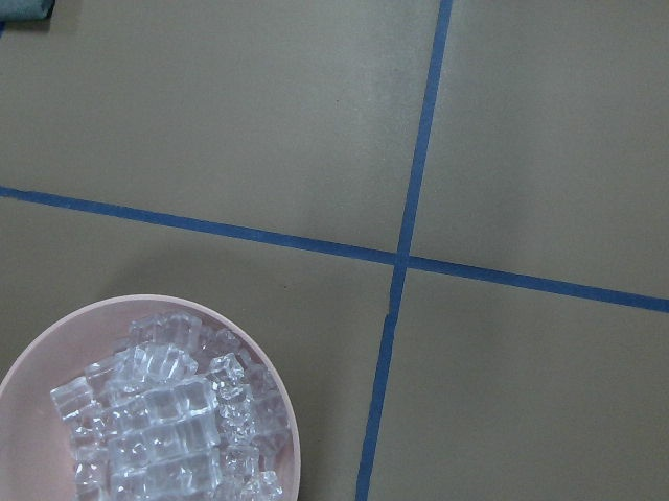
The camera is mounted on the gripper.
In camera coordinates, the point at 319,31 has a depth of 16.7 in.
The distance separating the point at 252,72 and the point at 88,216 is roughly 7.5 in.
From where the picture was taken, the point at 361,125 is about 16.2 in away.
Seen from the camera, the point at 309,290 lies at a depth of 15.6 in.
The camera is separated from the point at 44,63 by 17.3 in.
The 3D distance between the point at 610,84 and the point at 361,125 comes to 8.2 in.
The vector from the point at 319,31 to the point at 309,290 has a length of 9.0 in.
